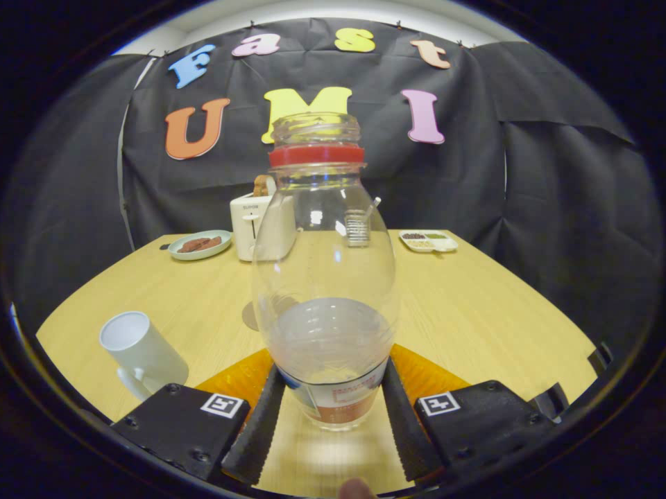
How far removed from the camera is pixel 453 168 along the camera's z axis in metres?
0.74

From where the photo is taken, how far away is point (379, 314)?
0.08 m

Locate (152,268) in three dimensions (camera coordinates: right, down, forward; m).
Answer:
(-0.491, 0.054, 0.477)

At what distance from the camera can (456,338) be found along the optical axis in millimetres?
261

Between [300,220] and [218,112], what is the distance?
1.03 meters

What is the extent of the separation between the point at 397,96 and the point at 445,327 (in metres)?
0.90

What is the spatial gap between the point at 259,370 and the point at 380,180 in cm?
79.2

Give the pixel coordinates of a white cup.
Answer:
(143, 353)

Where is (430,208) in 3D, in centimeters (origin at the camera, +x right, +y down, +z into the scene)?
(36.8, -18.2, 79.7)

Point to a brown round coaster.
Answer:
(250,315)

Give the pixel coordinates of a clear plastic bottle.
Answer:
(325,277)

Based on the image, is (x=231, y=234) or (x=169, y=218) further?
(x=169, y=218)

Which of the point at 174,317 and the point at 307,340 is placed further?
the point at 174,317

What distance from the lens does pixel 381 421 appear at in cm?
15.6

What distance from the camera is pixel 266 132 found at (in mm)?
734

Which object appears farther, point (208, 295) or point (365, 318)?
point (208, 295)

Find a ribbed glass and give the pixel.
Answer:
(356,229)

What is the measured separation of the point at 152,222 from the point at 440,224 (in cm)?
129.0

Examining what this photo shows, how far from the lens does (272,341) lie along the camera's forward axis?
8.5 centimetres

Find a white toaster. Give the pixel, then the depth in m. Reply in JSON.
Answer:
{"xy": [252, 226], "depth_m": 0.469}

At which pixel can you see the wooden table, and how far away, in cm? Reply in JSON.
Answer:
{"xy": [491, 312], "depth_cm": 30.0}

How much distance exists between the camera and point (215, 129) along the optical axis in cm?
72.7

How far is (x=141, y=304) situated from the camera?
325mm
